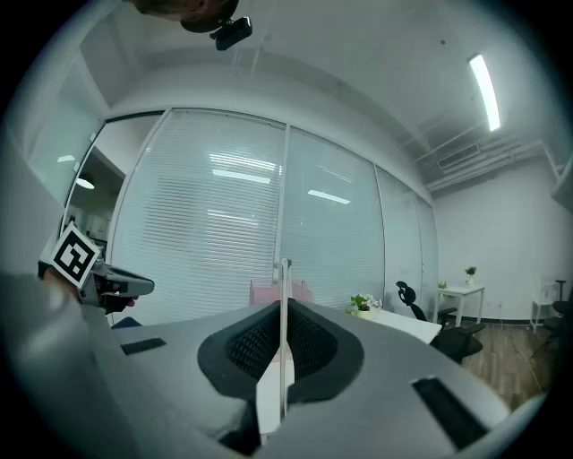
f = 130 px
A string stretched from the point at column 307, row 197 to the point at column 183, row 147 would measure 97.5 cm.
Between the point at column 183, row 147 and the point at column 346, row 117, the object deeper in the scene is the point at column 346, row 117.
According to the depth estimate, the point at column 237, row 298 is 71.0 cm from the camera.
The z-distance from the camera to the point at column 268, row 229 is 84.1 cm.
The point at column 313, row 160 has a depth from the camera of 106.9 cm.
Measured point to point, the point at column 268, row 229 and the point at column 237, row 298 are 45.4 cm apart.
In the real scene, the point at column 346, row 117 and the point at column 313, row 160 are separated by 111.5 cm, point to point.
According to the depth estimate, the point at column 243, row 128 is 90.6 cm from the camera.
